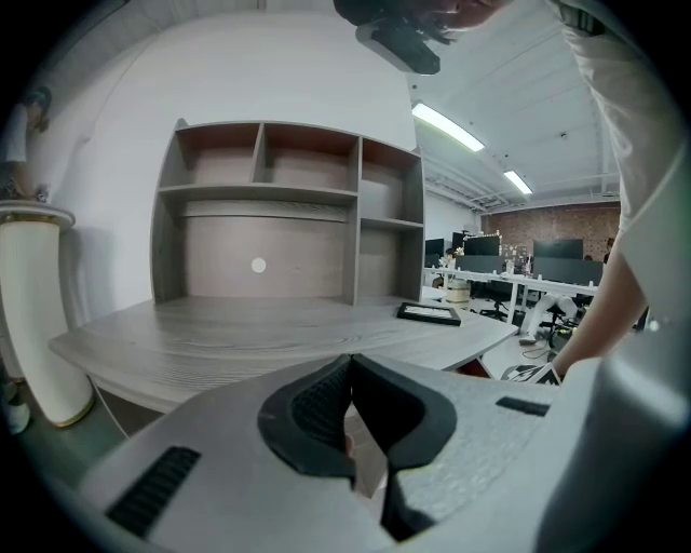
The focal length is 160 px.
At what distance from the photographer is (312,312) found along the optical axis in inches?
16.25

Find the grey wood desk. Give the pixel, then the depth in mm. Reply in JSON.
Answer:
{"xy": [249, 331], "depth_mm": 278}

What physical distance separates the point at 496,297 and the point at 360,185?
2887 mm

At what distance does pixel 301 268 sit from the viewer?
1.825ft

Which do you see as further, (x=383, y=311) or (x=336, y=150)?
(x=336, y=150)

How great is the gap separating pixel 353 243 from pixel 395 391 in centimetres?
46.0

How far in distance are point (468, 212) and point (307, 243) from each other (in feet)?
19.439

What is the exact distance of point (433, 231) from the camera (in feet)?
13.384

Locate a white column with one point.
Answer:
(32,314)

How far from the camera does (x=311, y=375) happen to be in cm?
7.3

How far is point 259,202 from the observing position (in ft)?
1.565

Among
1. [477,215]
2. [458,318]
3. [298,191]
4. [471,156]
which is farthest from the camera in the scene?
[477,215]

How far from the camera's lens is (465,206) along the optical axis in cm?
438.5

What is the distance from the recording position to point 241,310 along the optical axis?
0.382 metres

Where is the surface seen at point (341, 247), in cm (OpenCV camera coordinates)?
(-2.1, -9.6, 59.2)

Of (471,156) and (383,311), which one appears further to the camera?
(471,156)

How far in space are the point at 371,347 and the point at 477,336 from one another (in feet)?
0.757

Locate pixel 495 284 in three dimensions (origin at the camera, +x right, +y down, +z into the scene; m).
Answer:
(2.420, 0.175, 2.139)

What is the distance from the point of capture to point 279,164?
494 mm
